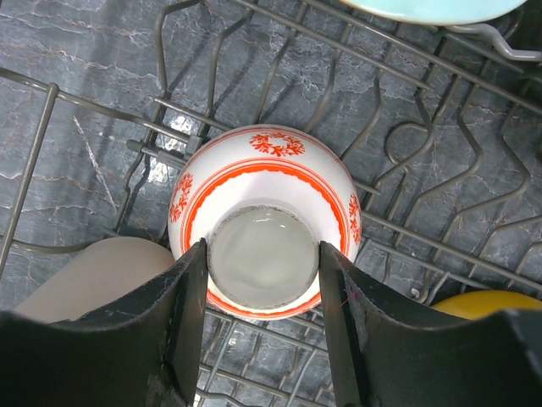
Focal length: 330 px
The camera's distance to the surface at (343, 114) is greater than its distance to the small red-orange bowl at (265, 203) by 6.8 centimeters.
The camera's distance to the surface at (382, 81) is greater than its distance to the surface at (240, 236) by 6.5 centimeters.
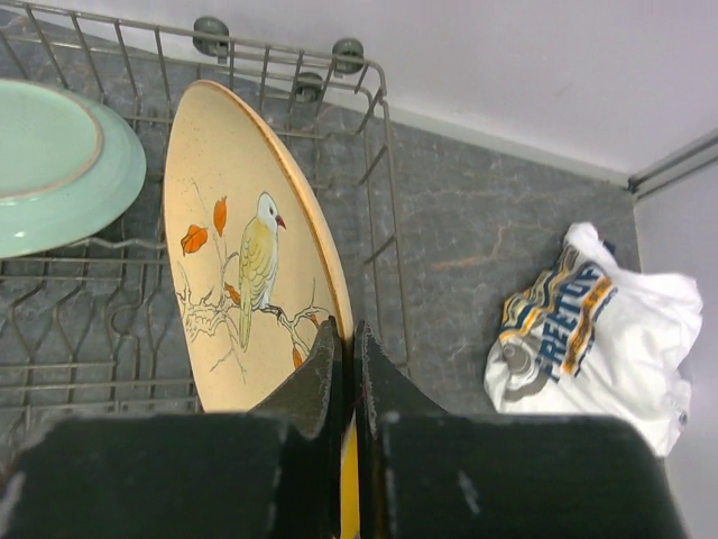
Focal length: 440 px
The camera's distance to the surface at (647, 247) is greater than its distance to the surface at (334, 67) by 20.8 centimeters.
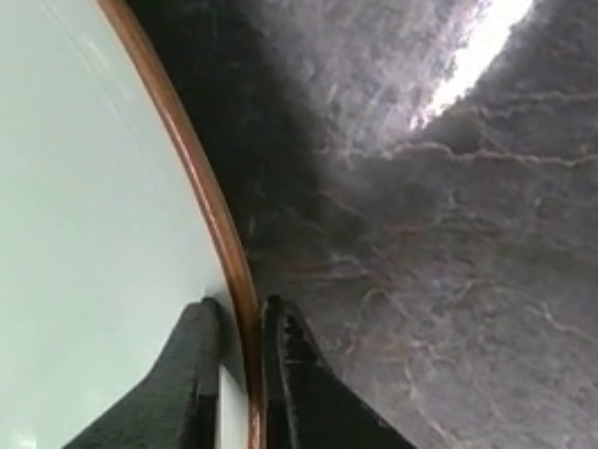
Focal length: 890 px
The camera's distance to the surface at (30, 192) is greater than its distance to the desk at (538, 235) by 3.1 centimeters.
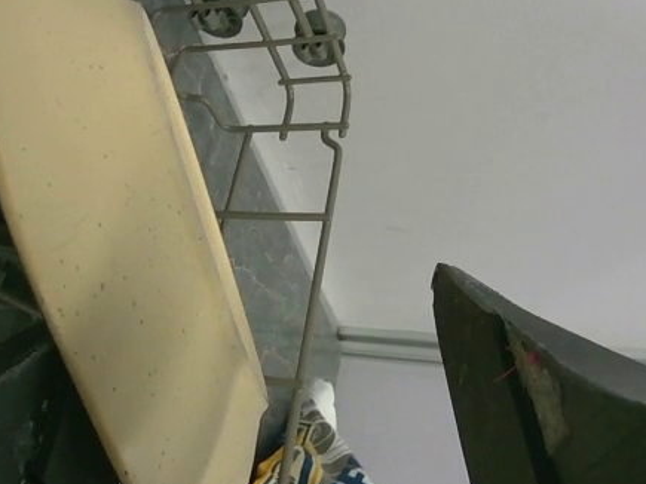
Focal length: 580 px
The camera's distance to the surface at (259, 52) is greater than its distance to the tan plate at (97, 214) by 28.6 centimeters.
